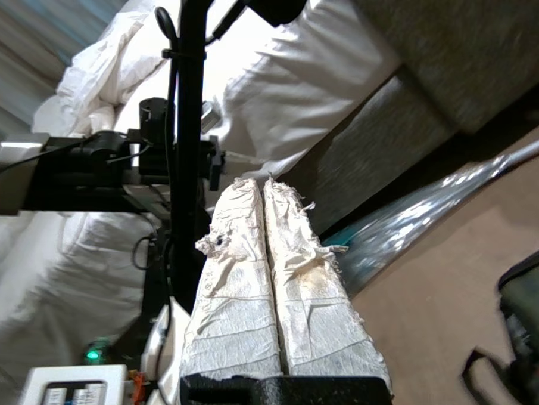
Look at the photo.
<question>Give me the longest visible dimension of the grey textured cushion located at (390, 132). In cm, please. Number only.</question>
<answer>32.9</answer>
